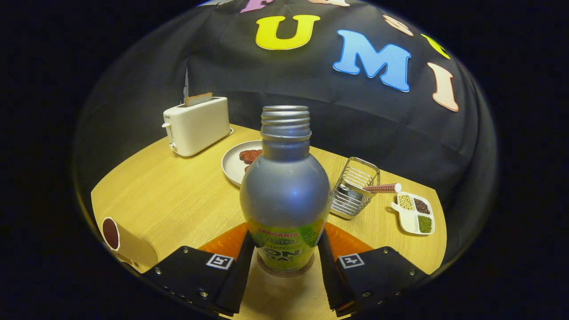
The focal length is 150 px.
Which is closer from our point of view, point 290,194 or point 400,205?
point 290,194

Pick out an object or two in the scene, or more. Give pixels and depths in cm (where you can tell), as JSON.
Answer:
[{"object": "white toaster", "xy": [198, 125], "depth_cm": 35.8}, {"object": "coaster", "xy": [284, 272]}, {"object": "silver metal bottle", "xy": [284, 186], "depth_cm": 7.4}, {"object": "wire basket", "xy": [353, 189]}, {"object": "plate", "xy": [235, 166], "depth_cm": 35.2}, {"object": "wooden table", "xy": [178, 195], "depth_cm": 25.7}]

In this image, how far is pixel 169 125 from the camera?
298mm

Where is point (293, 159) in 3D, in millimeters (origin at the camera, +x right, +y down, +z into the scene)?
(3, -4, 78)

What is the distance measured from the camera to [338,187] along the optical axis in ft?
0.835

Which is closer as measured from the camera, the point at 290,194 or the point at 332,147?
the point at 290,194

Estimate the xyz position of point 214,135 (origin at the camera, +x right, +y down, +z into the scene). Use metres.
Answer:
(-0.252, -0.118, 0.446)

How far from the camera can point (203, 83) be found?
2.165 ft

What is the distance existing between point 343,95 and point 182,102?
3.343ft

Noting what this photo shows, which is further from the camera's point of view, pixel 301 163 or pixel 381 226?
pixel 381 226

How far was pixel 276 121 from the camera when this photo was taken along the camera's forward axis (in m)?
0.071

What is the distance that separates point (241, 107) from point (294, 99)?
29.0 centimetres

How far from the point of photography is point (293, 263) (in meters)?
0.110

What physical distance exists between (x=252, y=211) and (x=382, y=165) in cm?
59.3

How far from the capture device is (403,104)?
34.8cm

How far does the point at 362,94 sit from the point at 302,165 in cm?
50.6

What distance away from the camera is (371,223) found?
0.767 ft

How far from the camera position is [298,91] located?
0.505m
